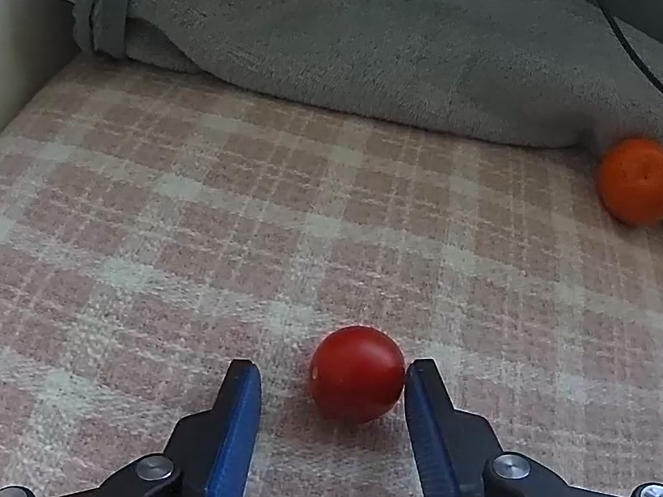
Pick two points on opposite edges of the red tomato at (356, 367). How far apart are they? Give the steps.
True size: about 2.5 cm
Edge pixels: (351, 423), (361, 325)
Apparent size = sqrt((361 - 351)^2 + (423 - 325)^2) = 99 px
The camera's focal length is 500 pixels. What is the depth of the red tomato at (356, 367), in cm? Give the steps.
Distance from the camera = focal length * true size / apparent size = 500 * 2.5 / 99 = 12.6 cm
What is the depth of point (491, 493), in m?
0.073
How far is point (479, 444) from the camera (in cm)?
8.7
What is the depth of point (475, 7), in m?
0.197
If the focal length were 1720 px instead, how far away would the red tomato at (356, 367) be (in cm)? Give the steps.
Distance from the camera = focal length * true size / apparent size = 1720 * 2.5 / 99 = 43.4 cm
